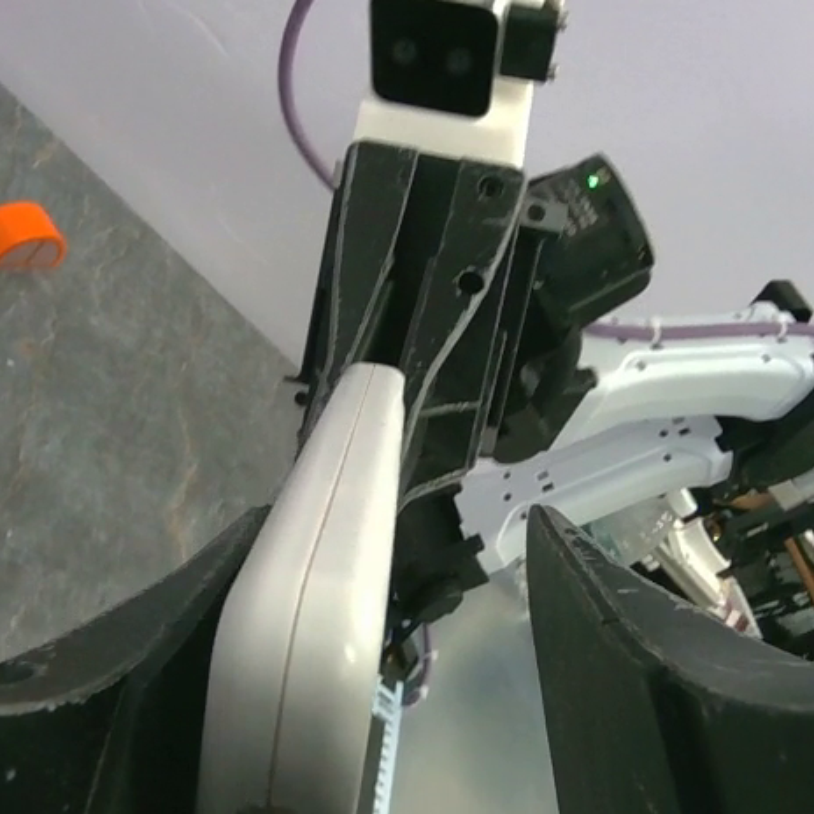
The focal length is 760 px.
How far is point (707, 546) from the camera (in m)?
1.53
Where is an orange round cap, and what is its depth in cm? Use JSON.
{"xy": [14, 237], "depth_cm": 54.6}
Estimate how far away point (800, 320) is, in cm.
49.1
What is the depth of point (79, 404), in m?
0.54
